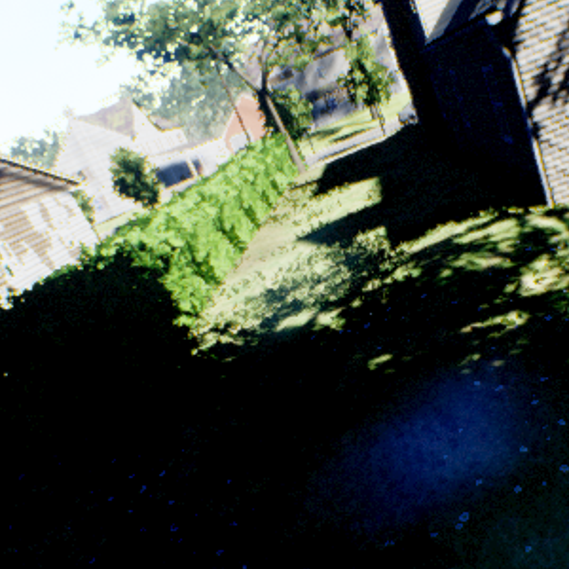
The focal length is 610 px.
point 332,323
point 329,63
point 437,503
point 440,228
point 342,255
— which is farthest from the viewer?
point 329,63

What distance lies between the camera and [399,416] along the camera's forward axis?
21.5ft

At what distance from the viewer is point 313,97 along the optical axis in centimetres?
7274

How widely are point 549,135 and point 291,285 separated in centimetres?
618

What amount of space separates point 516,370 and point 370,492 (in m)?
2.19

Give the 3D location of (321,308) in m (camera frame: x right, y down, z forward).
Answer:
(0.71, 0.46, 10.79)

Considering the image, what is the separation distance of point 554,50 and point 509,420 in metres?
7.12

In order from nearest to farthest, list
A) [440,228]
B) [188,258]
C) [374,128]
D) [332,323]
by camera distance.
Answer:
[332,323] → [440,228] → [188,258] → [374,128]

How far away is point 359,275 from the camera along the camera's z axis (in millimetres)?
11988

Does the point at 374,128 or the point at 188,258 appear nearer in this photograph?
the point at 188,258

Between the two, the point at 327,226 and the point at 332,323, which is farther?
the point at 327,226

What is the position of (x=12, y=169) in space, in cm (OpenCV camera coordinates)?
(-1151, -474, 2867)

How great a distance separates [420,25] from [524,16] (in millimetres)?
11544

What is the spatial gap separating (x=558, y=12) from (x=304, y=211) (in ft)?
45.4

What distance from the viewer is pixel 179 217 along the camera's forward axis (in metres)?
17.1

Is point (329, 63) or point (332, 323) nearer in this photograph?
point (332, 323)

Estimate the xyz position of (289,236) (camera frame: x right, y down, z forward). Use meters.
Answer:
(0.28, -1.46, 19.94)

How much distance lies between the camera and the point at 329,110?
73836mm

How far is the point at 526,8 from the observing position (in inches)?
388

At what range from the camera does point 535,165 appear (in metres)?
10.6

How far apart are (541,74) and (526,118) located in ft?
2.30

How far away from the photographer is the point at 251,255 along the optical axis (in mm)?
19614

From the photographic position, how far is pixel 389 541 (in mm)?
4612
